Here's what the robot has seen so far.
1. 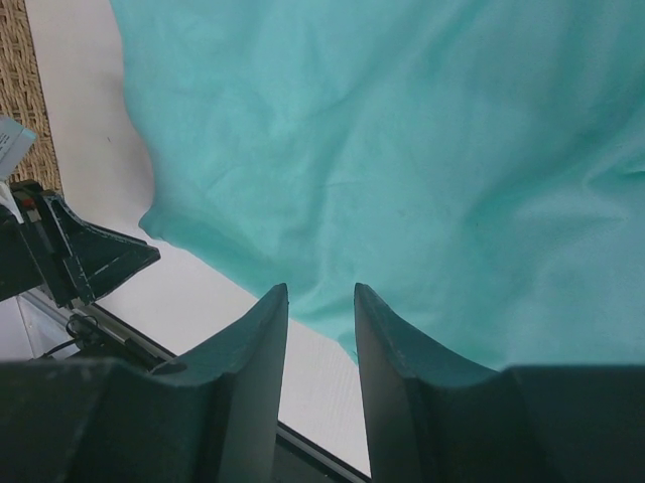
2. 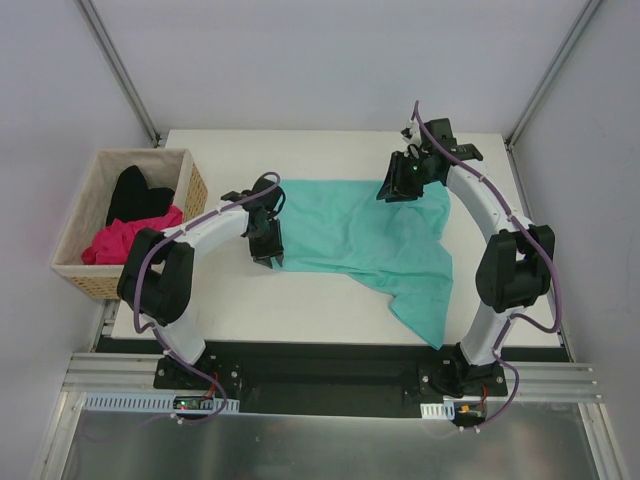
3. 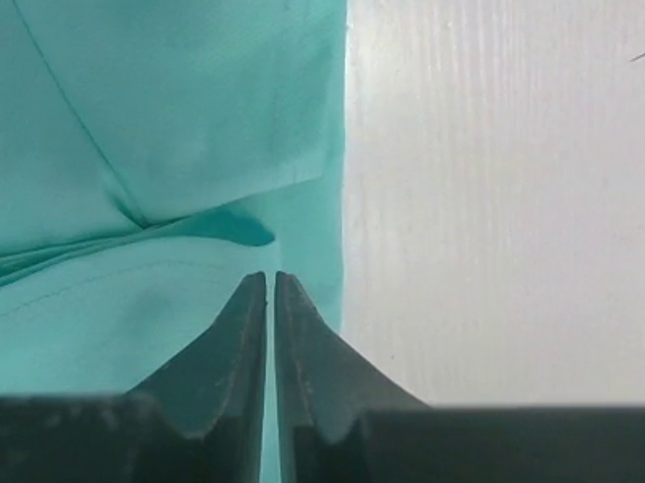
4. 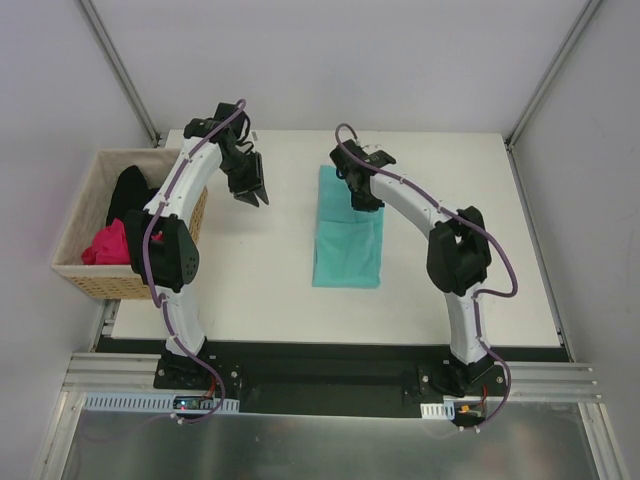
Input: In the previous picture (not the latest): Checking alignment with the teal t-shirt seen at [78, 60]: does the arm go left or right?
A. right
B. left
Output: B
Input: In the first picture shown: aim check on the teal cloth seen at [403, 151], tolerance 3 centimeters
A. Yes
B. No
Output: B
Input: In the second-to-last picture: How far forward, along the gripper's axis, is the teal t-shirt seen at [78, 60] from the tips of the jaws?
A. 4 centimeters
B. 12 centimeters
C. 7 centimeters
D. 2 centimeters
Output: C
